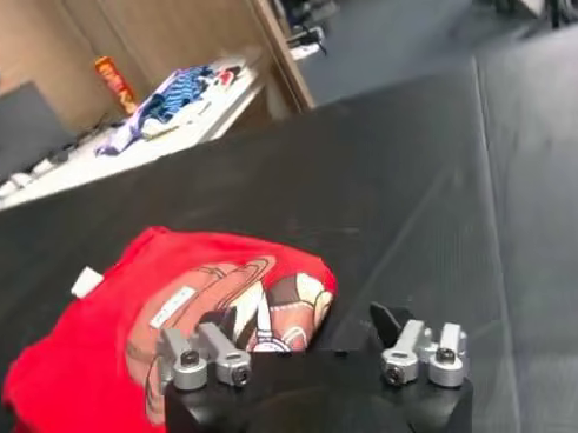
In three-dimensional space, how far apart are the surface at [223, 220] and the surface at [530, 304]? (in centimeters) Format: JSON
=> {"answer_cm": 31.8}
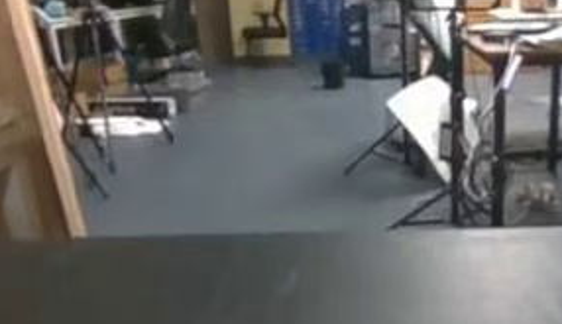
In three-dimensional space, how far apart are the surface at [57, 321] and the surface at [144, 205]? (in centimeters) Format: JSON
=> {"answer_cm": 288.7}
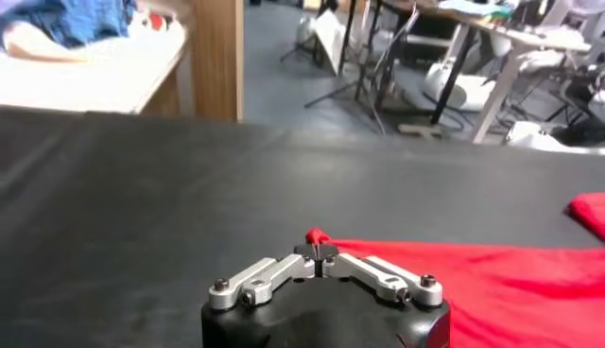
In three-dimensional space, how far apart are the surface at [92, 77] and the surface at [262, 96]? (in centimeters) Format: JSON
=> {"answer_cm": 199.5}
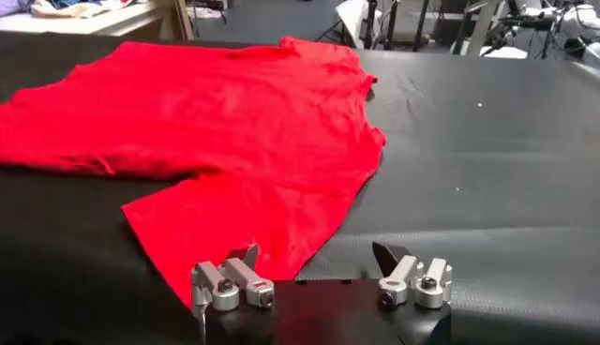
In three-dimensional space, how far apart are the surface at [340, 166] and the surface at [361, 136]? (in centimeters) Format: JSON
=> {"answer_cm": 6.2}
